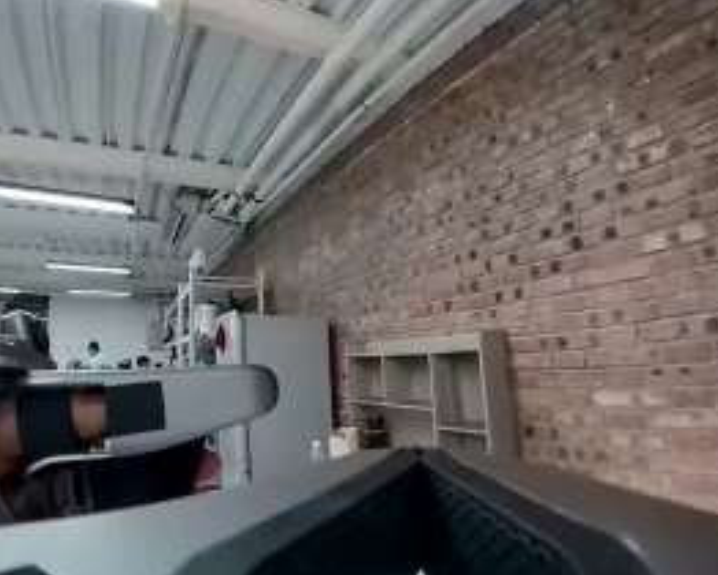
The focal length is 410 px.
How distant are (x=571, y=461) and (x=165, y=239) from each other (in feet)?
13.76

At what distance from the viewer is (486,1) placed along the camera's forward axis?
1260 millimetres

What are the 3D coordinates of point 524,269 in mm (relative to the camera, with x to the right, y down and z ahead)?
(538, -54, 1285)

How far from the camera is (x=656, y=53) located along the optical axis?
86.5 cm

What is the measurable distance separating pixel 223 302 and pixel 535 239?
8.428 ft

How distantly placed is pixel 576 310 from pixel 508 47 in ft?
3.30

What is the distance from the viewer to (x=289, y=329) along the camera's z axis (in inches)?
88.52

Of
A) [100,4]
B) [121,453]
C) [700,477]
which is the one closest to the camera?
[121,453]

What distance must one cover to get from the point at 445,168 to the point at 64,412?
166.3cm

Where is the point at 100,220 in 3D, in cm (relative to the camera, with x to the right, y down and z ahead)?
(-246.6, -59.8, 368.4)

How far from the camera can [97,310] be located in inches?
180.68

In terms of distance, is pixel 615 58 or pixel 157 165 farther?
pixel 157 165

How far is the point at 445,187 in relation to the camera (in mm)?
1641

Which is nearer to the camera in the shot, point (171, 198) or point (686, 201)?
point (686, 201)

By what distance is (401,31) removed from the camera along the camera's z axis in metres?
1.45

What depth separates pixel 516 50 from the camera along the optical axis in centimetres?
131.1

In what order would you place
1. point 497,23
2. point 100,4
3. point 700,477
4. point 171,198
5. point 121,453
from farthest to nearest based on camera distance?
point 171,198
point 100,4
point 497,23
point 700,477
point 121,453

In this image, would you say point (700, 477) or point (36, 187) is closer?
point (700, 477)

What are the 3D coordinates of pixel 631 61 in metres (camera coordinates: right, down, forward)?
(0.764, -0.645, 0.931)

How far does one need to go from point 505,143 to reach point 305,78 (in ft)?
4.75

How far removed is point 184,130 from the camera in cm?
287.4

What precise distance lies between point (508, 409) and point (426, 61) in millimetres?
1477

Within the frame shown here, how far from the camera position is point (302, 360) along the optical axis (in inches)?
88.77
